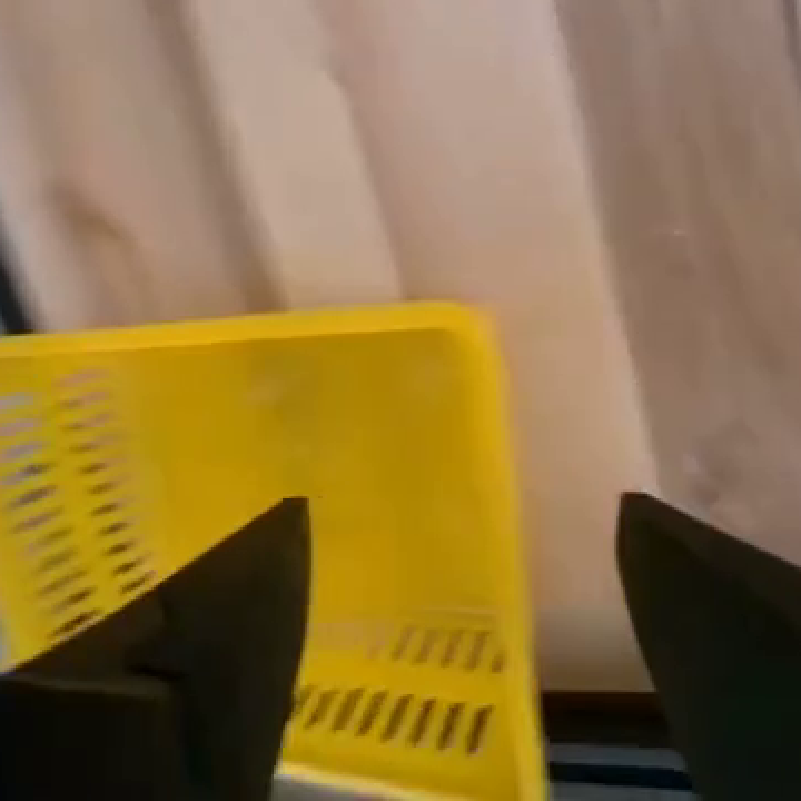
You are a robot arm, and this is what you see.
Prompt: What's the approach-axis offset to the yellow basket @ (125, 437) from the fingertips?
Response: 12.2 centimeters

Prompt: Which direction, left or right, aligns the end effector with the yellow basket @ (125, 437)?
Response: left

